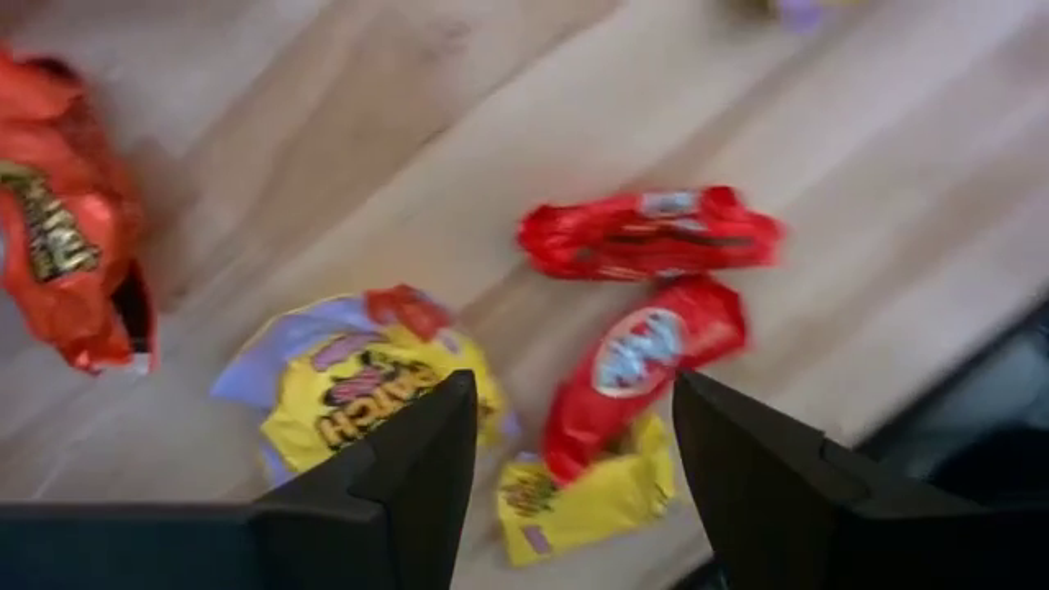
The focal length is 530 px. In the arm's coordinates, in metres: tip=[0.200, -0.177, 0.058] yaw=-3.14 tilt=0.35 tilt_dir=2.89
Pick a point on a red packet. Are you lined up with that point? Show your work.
Red packet: pixel (640, 351)
Going straight down, the gripper lands at: (487, 272)
Gap right in the picture ≈ 0.043 m
Gap up in the picture ≈ -0.024 m
Picture right, in the arm's axes = (cos(yaw), sin(yaw)) = (cos(-3.14), sin(-3.14)) = (-1.000, -0.002)
Picture up, in the arm's axes = (-sin(yaw), cos(yaw)) = (0.002, -1.000)
Move = gap right · picture right + gap up · picture up = 0.043 · (-1.000, -0.002) + (-0.024) · (0.002, -1.000) = (-0.043, 0.024) m
Goal = tip + move = (0.200, -0.177) + (-0.043, 0.024) = (0.157, -0.153) m
Distance to move = √((-0.043)² + 0.024²) = 0.049 m
Lined up (within 0.02 m)? 0.049 ≥ 0.02, so no
